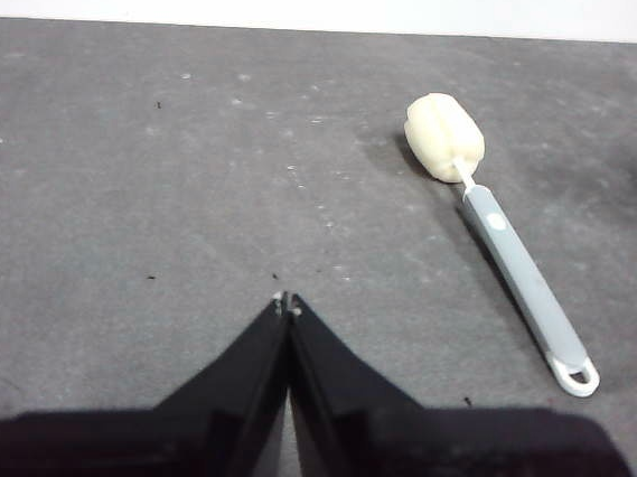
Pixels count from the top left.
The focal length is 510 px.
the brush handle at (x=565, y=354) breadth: 2.0 cm
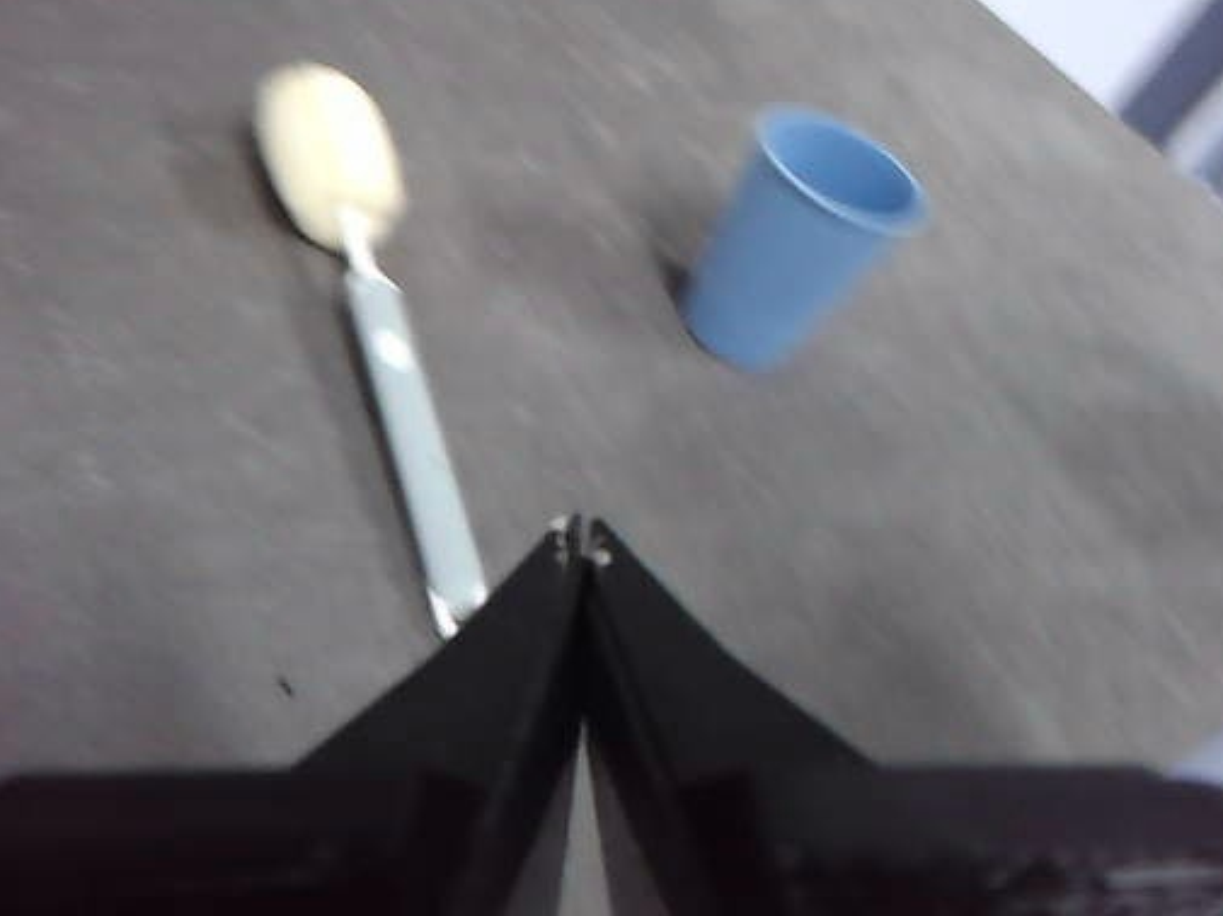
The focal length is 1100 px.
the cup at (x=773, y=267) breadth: 7.1 cm
